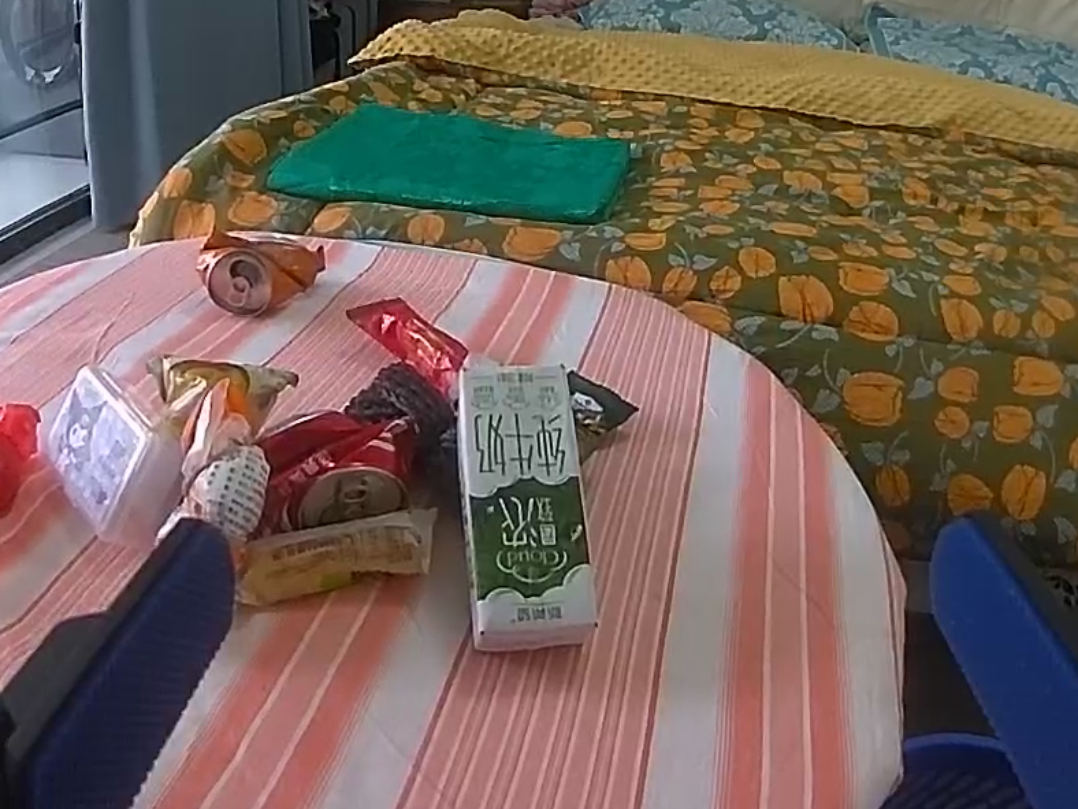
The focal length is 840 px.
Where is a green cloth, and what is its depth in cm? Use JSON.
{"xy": [370, 156], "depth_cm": 86.1}
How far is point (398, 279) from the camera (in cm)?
64.9
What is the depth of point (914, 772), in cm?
52.3
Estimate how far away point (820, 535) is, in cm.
41.5
